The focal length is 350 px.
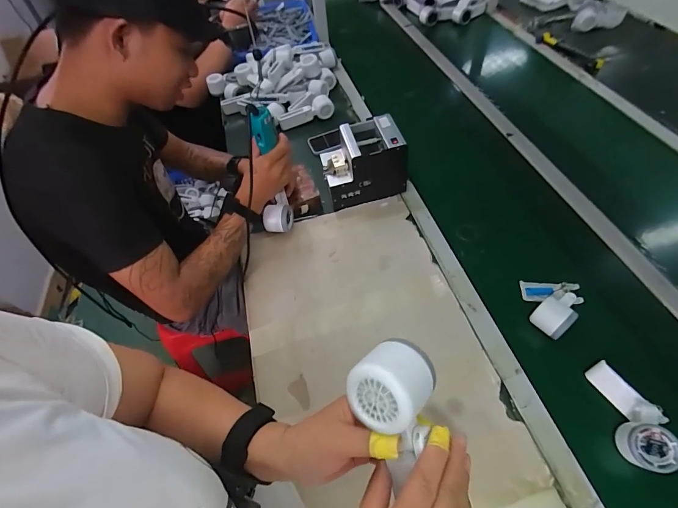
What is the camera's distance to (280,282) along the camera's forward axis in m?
0.754

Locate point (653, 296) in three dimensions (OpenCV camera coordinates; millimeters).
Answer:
(580, 78, 651)

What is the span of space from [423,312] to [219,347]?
25.63 inches

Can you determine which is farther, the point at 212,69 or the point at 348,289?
the point at 212,69

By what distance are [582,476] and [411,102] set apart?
99.1 centimetres

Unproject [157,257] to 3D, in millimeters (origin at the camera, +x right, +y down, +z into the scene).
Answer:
(-308, 6, 601)

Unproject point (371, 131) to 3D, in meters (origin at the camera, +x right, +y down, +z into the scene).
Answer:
(0.074, -0.279, 0.804)

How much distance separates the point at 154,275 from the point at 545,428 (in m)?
0.667

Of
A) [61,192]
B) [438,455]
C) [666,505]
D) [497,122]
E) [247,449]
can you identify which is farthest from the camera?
[497,122]

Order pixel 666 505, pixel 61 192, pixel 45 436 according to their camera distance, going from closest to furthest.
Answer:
pixel 45 436
pixel 666 505
pixel 61 192

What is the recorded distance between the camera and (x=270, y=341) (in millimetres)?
676

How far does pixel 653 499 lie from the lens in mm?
486

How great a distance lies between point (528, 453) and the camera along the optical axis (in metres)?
0.519

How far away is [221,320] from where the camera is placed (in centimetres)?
88.5

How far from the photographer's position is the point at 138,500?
20.8 centimetres

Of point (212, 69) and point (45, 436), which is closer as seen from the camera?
point (45, 436)

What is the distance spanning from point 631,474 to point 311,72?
114.6cm

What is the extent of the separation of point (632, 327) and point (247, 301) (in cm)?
74.0

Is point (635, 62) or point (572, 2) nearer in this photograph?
point (635, 62)

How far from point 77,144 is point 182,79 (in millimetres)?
193

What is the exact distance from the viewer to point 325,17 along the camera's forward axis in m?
1.769

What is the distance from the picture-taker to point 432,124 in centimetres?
109.1

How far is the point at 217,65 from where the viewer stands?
1162 millimetres
